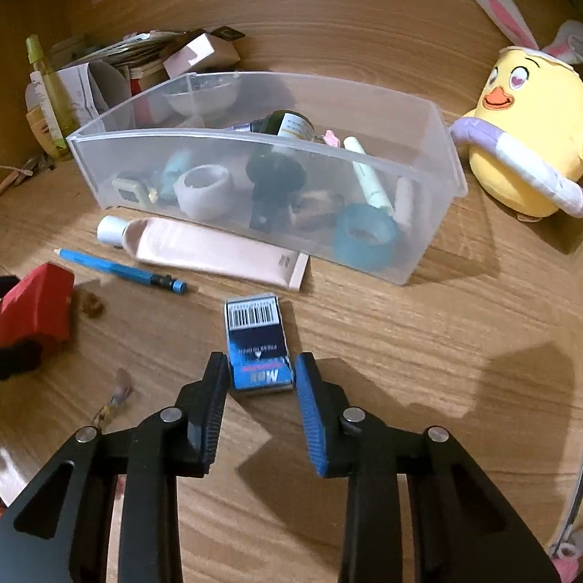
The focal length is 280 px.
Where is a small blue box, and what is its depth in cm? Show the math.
Position in the image: (257, 340)
Edge pixels: (228, 349), (285, 340)
Span in the image = √((285 - 228)² + (349 - 340)²) = 58 px
Physical span ≈ 2.7 cm
Distance = focal length · physical span / span in the image = 280 · 2.7 / 58 = 13.0 cm
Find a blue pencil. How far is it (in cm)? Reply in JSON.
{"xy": [117, 267], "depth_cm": 16.9}
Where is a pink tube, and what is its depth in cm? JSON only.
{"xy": [209, 249], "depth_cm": 16.4}
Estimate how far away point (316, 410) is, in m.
0.081
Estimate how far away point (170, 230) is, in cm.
17.5
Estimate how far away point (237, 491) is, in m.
0.098
